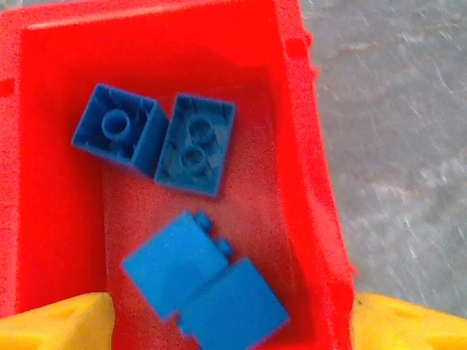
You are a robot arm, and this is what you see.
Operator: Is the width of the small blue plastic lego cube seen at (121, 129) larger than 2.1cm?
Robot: Yes
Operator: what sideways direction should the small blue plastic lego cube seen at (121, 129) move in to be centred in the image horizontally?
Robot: Right
